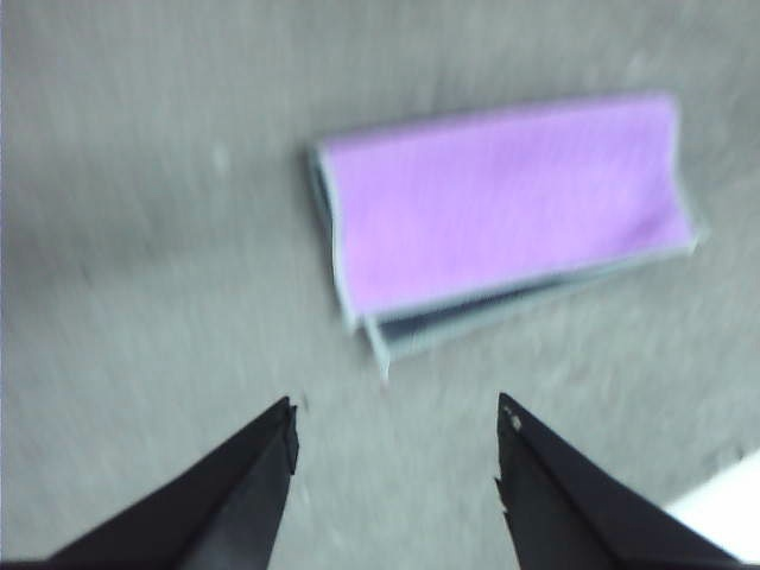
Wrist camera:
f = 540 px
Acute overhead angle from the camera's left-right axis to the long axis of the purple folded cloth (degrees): 13
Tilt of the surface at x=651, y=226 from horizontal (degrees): 11
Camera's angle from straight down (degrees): 19
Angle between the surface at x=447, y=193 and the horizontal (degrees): 11
